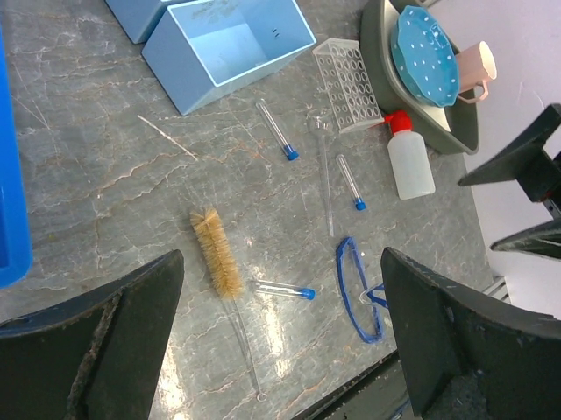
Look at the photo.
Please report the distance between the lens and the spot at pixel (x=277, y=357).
0.372 meters

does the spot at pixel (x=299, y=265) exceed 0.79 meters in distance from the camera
No

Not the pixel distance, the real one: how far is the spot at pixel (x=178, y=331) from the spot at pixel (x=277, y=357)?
0.120 meters

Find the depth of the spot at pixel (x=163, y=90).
0.343 meters

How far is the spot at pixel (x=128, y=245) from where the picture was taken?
0.295 meters

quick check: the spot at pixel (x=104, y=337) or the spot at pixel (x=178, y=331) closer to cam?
The spot at pixel (x=104, y=337)

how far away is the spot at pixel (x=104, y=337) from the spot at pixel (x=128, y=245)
0.230 meters

